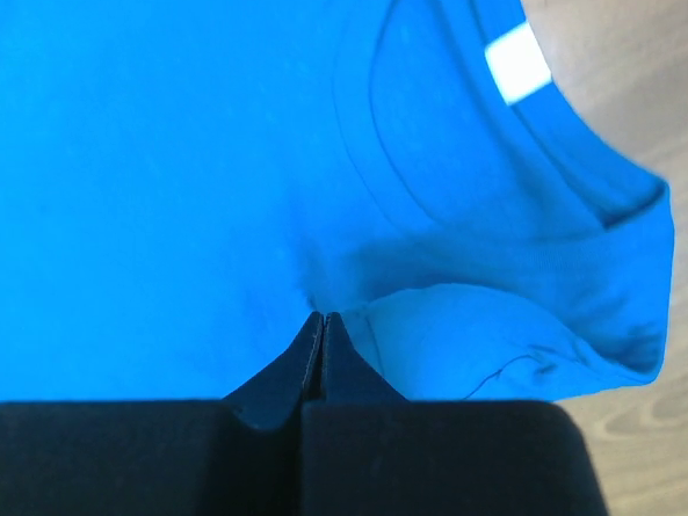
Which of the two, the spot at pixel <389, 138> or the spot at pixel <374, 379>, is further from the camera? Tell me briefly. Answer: The more distant is the spot at pixel <389, 138>.
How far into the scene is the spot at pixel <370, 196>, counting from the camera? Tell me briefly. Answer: The camera is 228 millimeters from the spot at pixel <370, 196>.
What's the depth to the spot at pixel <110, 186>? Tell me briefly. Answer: Approximately 249 millimeters.
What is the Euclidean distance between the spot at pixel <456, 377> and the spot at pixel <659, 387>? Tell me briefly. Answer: Somewhere around 105 millimeters.
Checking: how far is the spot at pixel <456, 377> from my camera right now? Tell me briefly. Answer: Looks like 225 millimeters.
